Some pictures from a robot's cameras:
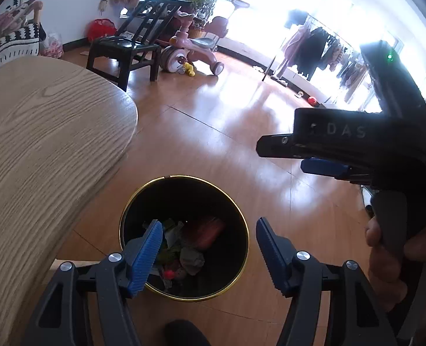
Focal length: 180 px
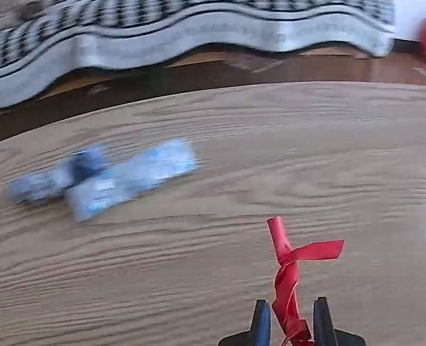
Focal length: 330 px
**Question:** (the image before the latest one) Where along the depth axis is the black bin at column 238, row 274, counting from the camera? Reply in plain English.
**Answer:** Its depth is about 282 mm.

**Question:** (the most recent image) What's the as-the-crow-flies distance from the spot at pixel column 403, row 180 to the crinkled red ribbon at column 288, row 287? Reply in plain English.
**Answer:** Close to 238 mm.

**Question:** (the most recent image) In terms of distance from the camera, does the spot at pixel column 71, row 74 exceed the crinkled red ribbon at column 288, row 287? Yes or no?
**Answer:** Yes.

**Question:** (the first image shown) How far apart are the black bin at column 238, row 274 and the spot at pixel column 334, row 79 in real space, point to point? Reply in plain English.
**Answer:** About 3041 mm, straight-line.

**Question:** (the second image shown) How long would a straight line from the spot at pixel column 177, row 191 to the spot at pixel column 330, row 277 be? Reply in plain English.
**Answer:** It's about 151 mm.

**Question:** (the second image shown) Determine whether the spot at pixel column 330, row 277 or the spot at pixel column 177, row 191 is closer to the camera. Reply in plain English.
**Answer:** The spot at pixel column 330, row 277 is closer to the camera.

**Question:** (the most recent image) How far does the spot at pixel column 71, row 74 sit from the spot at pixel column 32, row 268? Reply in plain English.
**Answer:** About 785 mm.

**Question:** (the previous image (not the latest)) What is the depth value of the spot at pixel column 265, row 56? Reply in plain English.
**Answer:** It's about 2394 mm away.

